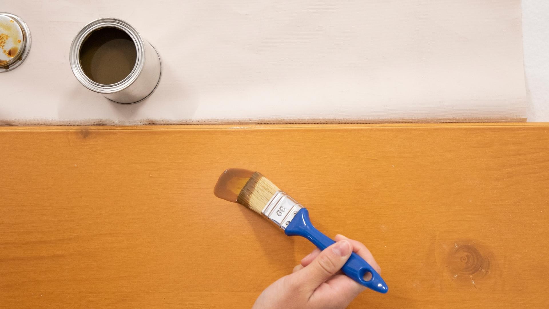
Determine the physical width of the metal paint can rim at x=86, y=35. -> My estimate is 8.5cm.
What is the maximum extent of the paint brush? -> 22.2cm or so.
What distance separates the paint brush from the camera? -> About 41.8cm.
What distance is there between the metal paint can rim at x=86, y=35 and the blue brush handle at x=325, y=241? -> Just about 35.1cm.
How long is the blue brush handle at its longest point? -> It's 12.7cm long.
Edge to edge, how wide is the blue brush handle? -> My estimate is 3.2cm.
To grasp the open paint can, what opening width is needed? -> 8.5cm, roughly.
